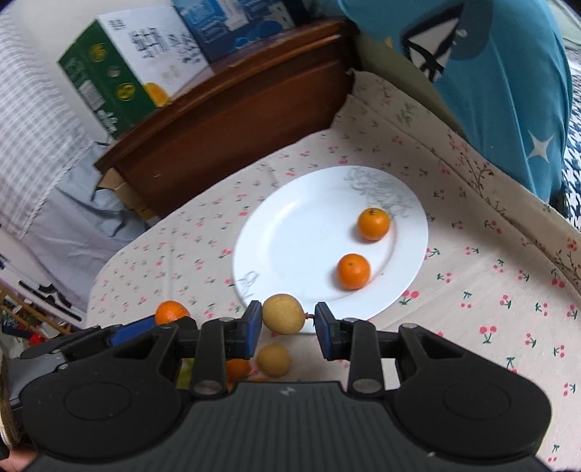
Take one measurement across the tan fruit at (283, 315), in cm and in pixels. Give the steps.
Real size ≈ 2.3 cm
Opposite edges: (283, 294), (283, 334)
Apparent size = 334 - 294 = 40 px
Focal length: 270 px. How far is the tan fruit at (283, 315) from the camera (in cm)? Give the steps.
Depth = focal length * real size / apparent size = 270 * 2.3 / 40 = 15.5 cm
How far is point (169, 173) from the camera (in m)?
0.442
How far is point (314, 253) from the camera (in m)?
0.271
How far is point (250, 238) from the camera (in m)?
0.311
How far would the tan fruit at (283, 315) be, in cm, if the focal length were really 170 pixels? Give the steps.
Depth = focal length * real size / apparent size = 170 * 2.3 / 40 = 9.8 cm
